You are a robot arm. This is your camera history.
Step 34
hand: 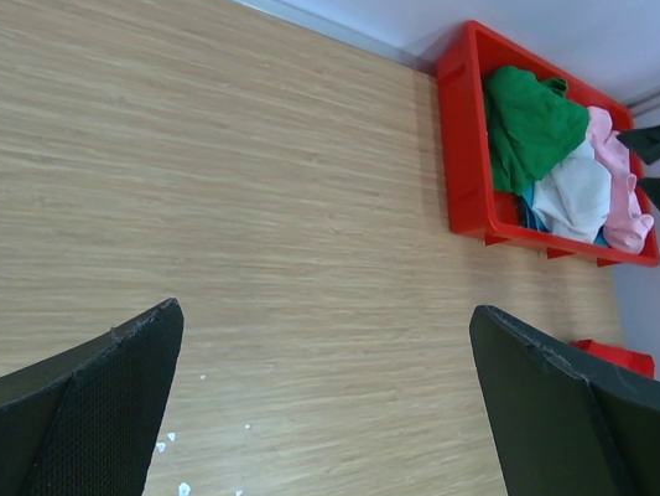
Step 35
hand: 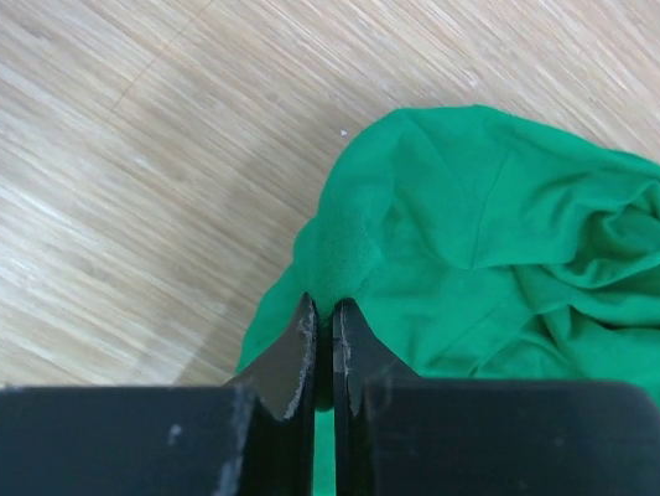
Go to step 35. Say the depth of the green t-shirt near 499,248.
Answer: Approximately 297 mm.
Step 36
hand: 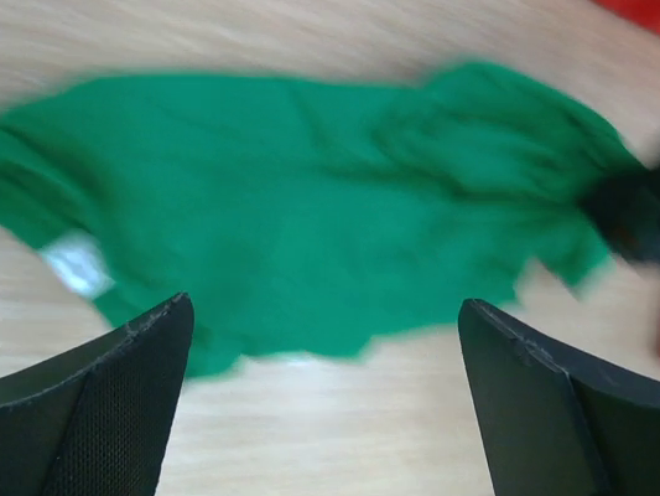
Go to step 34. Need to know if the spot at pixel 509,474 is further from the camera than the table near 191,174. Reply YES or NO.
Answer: NO.
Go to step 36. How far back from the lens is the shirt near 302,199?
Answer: Approximately 334 mm.
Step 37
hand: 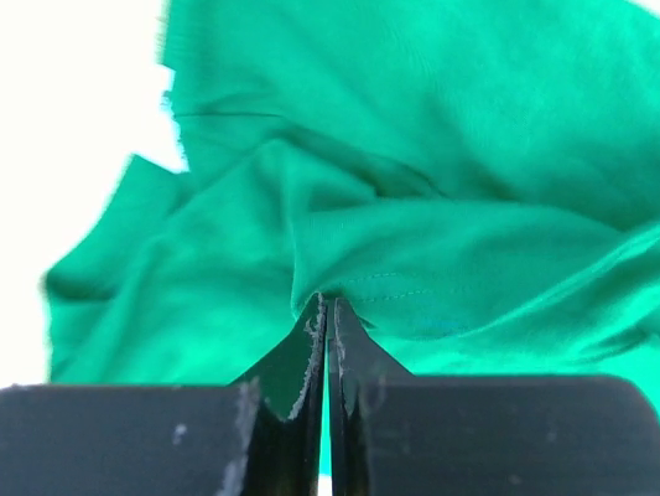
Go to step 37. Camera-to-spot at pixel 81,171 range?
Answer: Approximately 188 mm.
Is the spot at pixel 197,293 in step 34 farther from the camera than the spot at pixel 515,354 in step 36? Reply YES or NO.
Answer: YES.
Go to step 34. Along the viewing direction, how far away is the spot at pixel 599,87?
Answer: Approximately 820 mm.
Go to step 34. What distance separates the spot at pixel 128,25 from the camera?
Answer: Approximately 448 mm.
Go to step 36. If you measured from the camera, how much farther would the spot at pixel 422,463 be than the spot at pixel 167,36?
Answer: Approximately 101 mm.
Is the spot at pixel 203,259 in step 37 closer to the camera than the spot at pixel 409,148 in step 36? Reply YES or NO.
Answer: YES.
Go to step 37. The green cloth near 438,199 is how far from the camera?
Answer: Approximately 183 mm.
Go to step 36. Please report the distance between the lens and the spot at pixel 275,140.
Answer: Approximately 324 mm.
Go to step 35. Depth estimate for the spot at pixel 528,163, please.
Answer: Approximately 301 mm.
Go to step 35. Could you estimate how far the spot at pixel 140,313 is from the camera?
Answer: Approximately 272 mm.
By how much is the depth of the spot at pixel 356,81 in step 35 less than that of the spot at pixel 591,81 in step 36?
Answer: 134 mm.
